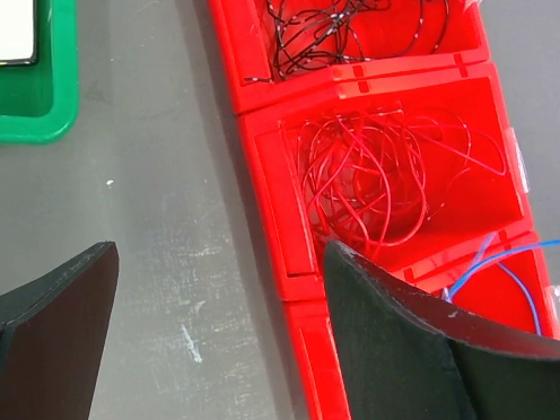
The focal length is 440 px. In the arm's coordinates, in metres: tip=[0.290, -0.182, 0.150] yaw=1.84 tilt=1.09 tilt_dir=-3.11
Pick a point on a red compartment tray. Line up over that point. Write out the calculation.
Red compartment tray: at (491, 296)
Going straight down, the gripper lands at: (131, 261)
Offset right in the picture ≈ 0.265 m
Offset up in the picture ≈ -0.026 m
Picture right, in the arm's axes = (cos(yaw), sin(yaw)) = (cos(1.84), sin(1.84)) = (-0.266, 0.964)
Picture up, in the arm's axes = (-sin(yaw), cos(yaw)) = (-0.964, -0.266)
Move = offset right · picture right + offset up · picture up = 0.265 · (-0.266, 0.964) + (-0.026) · (-0.964, -0.266) = (-0.045, 0.262) m
Target = tip + move = (0.290, -0.182) + (-0.045, 0.262) = (0.245, 0.080) m
Length of the move = √((-0.045)² + 0.262²) = 0.266 m
Lined up already (within 0.02 m)? 0.266 ≥ 0.02, so no
